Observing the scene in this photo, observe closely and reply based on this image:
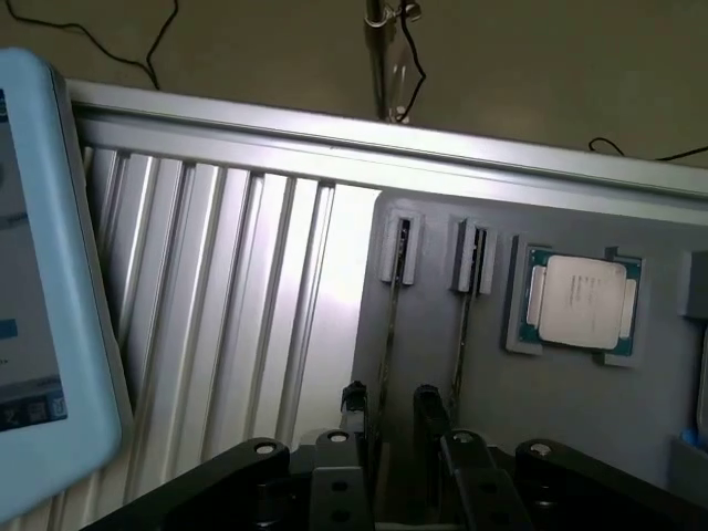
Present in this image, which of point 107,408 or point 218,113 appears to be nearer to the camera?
point 107,408

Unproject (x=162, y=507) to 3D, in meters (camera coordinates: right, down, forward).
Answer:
(-0.034, 0.042, 0.076)

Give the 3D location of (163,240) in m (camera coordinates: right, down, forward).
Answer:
(-0.106, -0.017, 0.243)

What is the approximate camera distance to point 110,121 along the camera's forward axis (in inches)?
9.92

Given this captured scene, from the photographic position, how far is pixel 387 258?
0.672 feet

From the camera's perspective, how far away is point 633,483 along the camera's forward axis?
85 mm

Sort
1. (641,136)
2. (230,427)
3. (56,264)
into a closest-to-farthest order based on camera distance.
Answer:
1. (56,264)
2. (230,427)
3. (641,136)

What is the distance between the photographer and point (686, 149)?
1027 mm

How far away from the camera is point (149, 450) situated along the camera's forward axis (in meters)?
0.24

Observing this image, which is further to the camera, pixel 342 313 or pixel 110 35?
pixel 110 35

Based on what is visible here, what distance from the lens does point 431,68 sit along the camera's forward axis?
3.513 ft

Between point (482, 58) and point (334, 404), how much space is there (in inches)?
42.41

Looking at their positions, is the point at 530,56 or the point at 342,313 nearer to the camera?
the point at 342,313

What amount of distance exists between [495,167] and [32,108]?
23.2cm

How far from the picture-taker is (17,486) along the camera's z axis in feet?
0.68

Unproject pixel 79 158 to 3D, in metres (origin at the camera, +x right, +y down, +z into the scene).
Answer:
(-0.141, -0.058, 0.222)

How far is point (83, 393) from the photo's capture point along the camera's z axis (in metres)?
0.20

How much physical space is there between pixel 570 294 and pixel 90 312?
230mm

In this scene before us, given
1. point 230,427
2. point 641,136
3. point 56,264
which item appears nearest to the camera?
point 56,264

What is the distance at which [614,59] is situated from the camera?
1.05m

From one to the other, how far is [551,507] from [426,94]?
1.10 metres

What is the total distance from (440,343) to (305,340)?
7.2 cm

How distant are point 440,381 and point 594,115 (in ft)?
3.53
